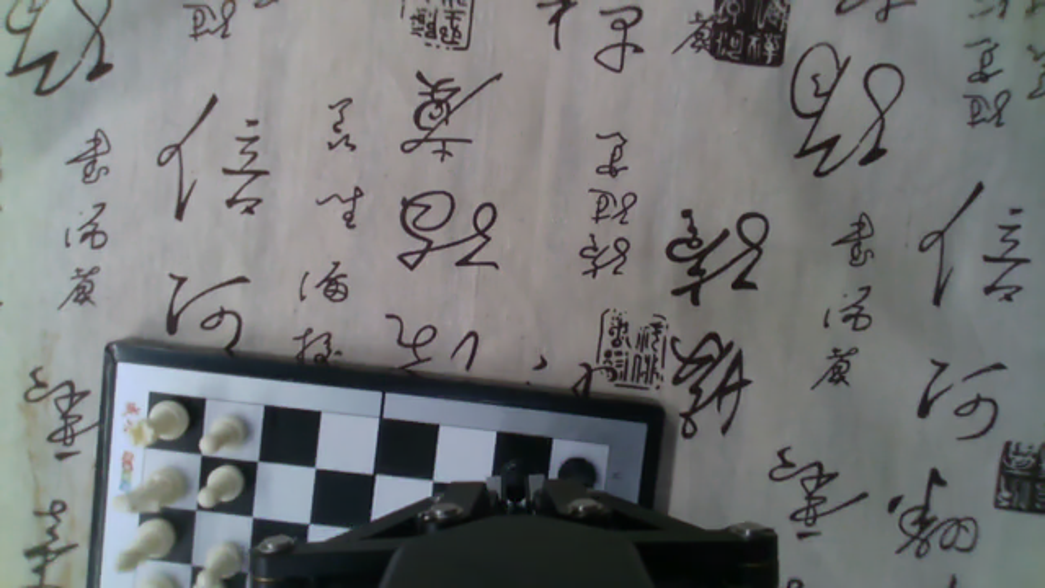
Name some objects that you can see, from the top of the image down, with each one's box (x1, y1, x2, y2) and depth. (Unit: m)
- black and white chessboard: [90, 343, 663, 588]; 0.290 m
- white chess piece: [129, 400, 189, 446]; 0.282 m
- white chess piece: [199, 415, 248, 454]; 0.285 m
- black chess piece: [557, 457, 598, 488]; 0.289 m
- white chess piece: [198, 464, 245, 508]; 0.285 m
- white chess piece: [113, 467, 186, 513]; 0.284 m
- white chess piece: [116, 518, 176, 572]; 0.285 m

